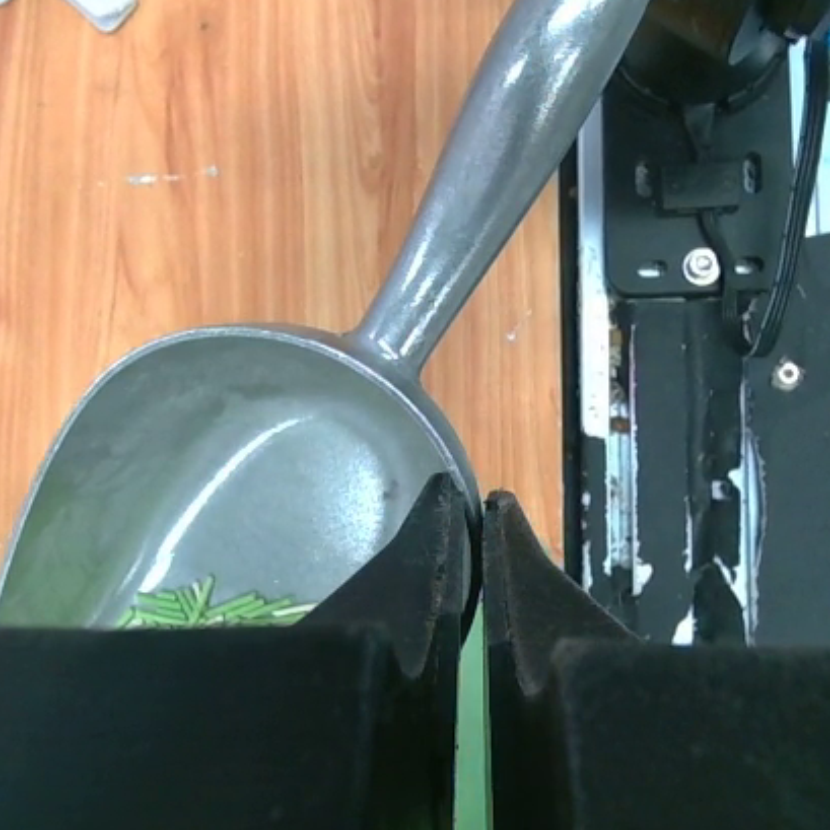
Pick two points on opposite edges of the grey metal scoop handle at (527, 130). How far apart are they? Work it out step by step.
True span ≈ 1.7 cm
Endpoints: (468, 99), (565, 150)
Span in the image = √((565 − 468)² + (150 − 99)²) = 110 px
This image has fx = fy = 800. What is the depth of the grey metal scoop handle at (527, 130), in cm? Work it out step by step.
Distance = focal length × true span / span in the image = 800 × 1.7 / 110 = 12.4 cm
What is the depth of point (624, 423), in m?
0.30
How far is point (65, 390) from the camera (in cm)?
33.7
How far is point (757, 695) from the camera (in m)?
0.03
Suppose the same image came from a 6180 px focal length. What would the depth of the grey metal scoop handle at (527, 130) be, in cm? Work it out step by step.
Distance = focal length × true span / span in the image = 6180 × 1.7 / 110 = 95.5 cm
